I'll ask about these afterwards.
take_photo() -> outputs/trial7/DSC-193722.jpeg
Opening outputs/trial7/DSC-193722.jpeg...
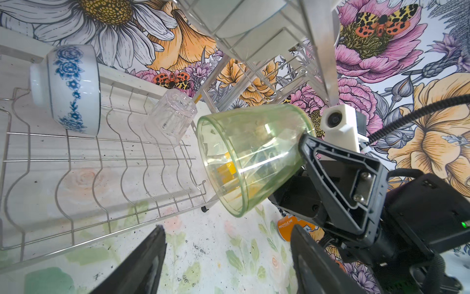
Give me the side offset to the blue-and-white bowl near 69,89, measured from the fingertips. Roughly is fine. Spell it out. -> Eighteen centimetres left.
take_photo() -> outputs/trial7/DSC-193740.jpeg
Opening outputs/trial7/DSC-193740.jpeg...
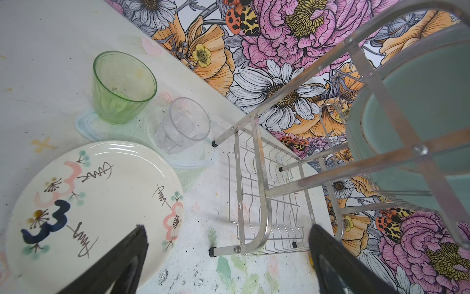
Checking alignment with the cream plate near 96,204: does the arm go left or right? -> Left.
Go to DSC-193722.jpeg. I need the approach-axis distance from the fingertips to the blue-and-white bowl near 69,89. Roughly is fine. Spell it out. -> Thirteen centimetres.
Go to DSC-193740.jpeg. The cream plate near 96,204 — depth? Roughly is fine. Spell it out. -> Twenty-three centimetres.
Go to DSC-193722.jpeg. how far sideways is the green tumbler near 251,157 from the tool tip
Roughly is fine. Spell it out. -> Two centimetres right.
